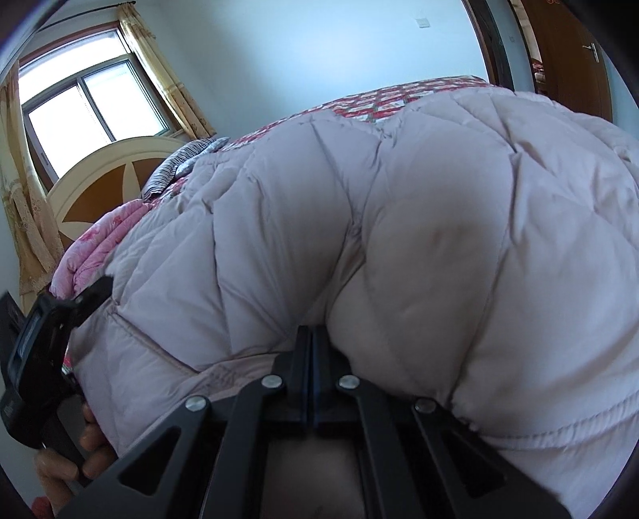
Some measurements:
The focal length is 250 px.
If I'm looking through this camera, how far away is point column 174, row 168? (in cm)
107.3
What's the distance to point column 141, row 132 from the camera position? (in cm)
128.3
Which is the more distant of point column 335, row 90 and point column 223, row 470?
point column 335, row 90
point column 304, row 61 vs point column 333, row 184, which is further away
point column 304, row 61
